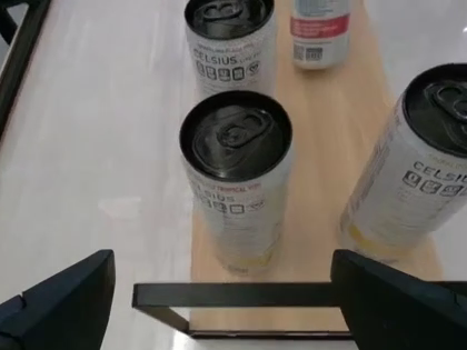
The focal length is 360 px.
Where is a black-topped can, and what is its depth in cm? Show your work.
Pixel: (237, 132)
Edge pixels: (193, 193), (290, 171)
Span in pixels = √((290 - 193)² + (193 - 171)²) = 99 px
Actual span ≈ 5.0 cm
Depth = focal length · actual span / span in pixels = 360 · 5.0 / 99 = 18.2 cm
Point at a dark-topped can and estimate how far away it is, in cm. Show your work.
Pixel: (229, 23)
Edge pixels: (189, 48), (275, 48)
Span in pixels = 275 - 189 = 86 px
Actual span ≈ 5.3 cm
Depth = focal length · actual span / span in pixels = 360 · 5.3 / 86 = 22.2 cm
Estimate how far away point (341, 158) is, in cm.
31.2
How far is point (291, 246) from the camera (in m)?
0.286
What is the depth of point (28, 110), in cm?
48.6
